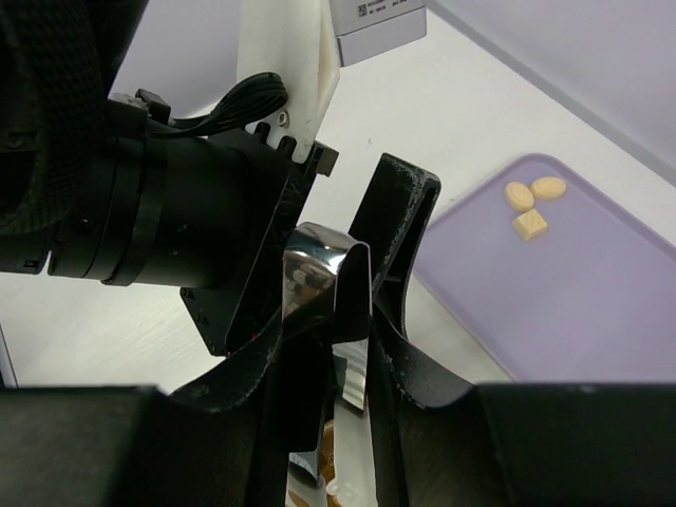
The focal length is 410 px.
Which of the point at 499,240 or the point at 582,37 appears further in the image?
the point at 582,37

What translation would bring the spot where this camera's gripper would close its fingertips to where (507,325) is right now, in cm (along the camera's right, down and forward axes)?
(16.9, 4.9, 25.2)

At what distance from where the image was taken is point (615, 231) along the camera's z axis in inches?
17.10

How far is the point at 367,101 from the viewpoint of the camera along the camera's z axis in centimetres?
55.2

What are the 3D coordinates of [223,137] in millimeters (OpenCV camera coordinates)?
(-45, -47, 166)

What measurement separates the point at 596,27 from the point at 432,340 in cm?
40.2

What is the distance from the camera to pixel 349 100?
0.56 metres

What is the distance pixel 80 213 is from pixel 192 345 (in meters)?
0.33

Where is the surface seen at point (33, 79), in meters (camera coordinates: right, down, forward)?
(-0.052, -0.030, 0.070)

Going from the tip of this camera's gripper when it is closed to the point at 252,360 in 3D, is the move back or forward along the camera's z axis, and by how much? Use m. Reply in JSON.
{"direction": "back", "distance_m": 0.055}

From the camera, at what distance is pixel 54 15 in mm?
64

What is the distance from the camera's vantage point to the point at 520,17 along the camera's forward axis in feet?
1.77

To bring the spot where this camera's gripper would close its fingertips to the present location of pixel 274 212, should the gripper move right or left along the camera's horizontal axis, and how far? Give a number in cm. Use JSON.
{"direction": "left", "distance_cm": 1.9}

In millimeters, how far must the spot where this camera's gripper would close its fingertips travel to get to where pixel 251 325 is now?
31

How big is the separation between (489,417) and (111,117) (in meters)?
0.12

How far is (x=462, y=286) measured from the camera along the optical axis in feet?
1.39

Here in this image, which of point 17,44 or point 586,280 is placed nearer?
point 17,44

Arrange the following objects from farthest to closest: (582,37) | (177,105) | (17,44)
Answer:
(177,105)
(582,37)
(17,44)

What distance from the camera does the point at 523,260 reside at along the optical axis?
42.9 cm

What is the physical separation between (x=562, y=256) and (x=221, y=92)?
528 millimetres

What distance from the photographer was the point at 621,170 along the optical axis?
47.1 centimetres

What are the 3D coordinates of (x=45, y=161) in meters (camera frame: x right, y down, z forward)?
(-0.062, -0.020, 0.087)

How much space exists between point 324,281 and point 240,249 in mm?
52

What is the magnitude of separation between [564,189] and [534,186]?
3.2 cm

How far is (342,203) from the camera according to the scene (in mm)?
483

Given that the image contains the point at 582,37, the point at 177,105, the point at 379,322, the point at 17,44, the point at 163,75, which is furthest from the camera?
the point at 177,105

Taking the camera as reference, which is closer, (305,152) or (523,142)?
(305,152)
